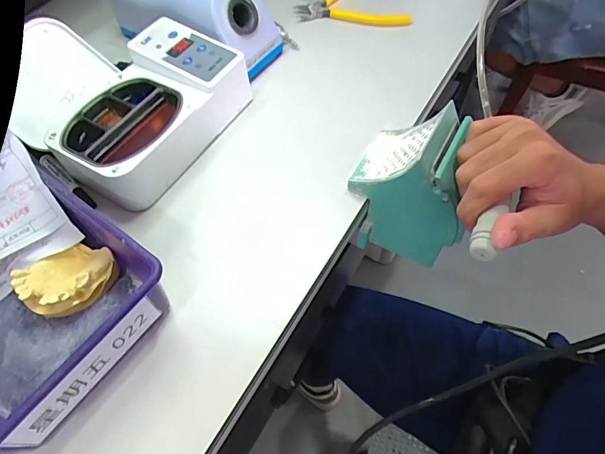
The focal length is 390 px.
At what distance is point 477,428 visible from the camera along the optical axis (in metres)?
0.453

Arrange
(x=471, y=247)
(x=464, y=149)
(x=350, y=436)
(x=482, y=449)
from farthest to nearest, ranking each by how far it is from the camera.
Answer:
(x=350, y=436) → (x=482, y=449) → (x=464, y=149) → (x=471, y=247)

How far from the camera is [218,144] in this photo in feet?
1.408

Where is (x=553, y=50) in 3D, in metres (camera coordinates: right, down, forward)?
(0.751, -0.526, 1.183)

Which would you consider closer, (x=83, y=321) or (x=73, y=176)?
(x=83, y=321)

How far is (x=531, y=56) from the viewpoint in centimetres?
121.2

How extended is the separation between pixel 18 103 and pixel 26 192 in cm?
14.3

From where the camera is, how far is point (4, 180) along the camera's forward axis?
318mm

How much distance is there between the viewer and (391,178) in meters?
0.330

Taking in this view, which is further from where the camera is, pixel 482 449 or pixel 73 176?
pixel 482 449

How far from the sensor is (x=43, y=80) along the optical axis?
1.348 ft

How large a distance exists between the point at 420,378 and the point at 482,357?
92 millimetres

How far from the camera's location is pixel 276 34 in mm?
486

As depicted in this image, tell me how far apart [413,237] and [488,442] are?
26.3cm

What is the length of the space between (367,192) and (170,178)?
191mm

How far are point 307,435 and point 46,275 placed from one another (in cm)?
91.8

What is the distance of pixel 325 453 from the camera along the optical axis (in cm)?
102.9

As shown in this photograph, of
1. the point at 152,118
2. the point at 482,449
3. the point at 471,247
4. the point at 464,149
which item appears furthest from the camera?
the point at 482,449

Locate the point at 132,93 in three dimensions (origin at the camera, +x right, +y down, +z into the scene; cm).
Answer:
(-17.4, -13.7, 40.2)

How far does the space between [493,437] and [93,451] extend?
0.401 m

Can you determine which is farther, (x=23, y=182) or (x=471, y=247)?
(x=23, y=182)

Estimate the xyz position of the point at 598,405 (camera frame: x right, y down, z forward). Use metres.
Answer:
(0.207, 0.125, 0.277)

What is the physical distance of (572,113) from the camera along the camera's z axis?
5.153ft
